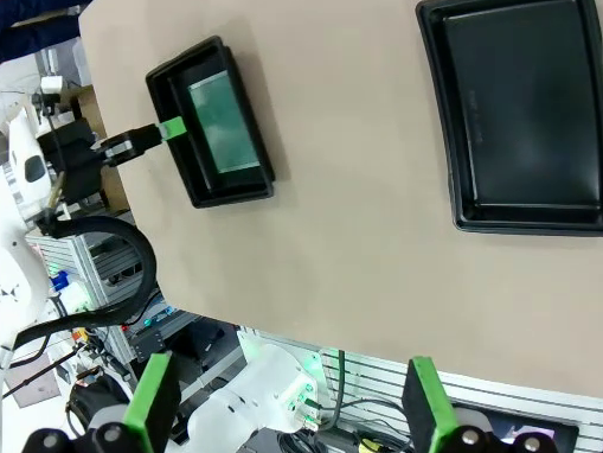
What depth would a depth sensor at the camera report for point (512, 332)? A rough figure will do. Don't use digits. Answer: Thirty-eight centimetres
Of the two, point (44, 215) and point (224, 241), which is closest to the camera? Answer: Point (44, 215)
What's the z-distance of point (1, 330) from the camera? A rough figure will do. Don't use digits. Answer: Thirty-nine centimetres
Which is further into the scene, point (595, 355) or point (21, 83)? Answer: Point (21, 83)
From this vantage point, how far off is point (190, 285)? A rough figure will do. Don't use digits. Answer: Seventy-two centimetres
